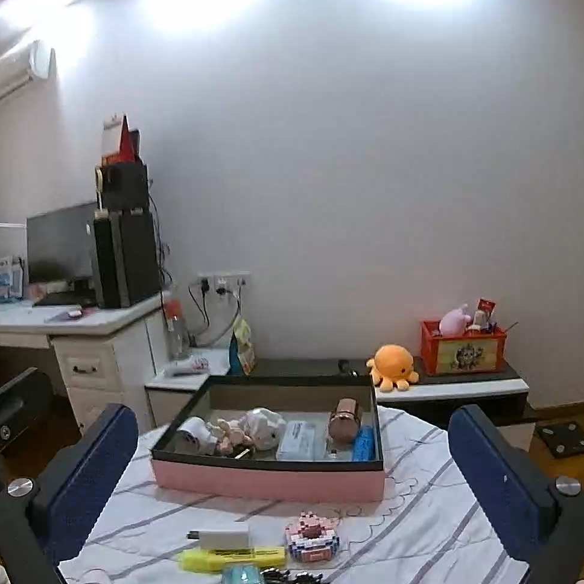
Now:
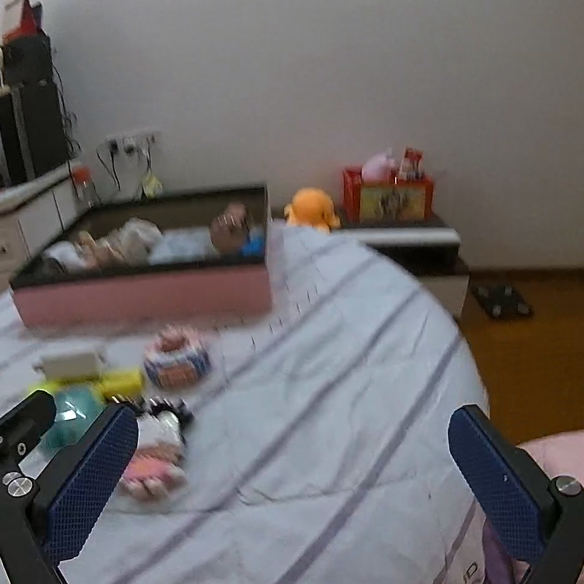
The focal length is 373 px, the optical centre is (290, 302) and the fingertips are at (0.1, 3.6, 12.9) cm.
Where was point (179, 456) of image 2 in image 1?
out of view
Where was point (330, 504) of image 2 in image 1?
out of view
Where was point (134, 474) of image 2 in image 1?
out of view
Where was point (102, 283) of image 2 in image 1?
[244, 472]
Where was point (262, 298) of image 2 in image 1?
[377, 493]
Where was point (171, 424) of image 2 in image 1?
out of view
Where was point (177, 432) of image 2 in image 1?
out of view
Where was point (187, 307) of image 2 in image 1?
[315, 495]
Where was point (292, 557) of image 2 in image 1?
out of view
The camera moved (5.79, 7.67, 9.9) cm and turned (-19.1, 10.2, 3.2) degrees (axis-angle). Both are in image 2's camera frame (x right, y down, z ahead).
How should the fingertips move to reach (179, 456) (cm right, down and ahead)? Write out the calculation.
Same point in image 1: out of view, so can't triangulate
Depth ≈ 20.5 cm
Right of the camera ≈ -6.7 cm
Down from the camera ≈ 9.3 cm
Offset = (right, down, depth) − fingertips = (-6.7, 9.3, 20.5) − (0.1, 3.6, 12.9) = (-6.8, 5.7, 7.6) cm
Between the fingers? no
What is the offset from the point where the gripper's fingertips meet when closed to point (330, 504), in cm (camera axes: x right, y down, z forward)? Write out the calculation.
Same point in image 1: out of view, so can't triangulate
Depth ≈ 17.6 cm
Right of the camera ≈ 2.1 cm
Down from the camera ≈ 10.7 cm
Offset = (right, down, depth) − fingertips = (2.1, 10.7, 17.6) − (0.1, 3.6, 12.9) = (2.0, 7.1, 4.7) cm
Between the fingers? no
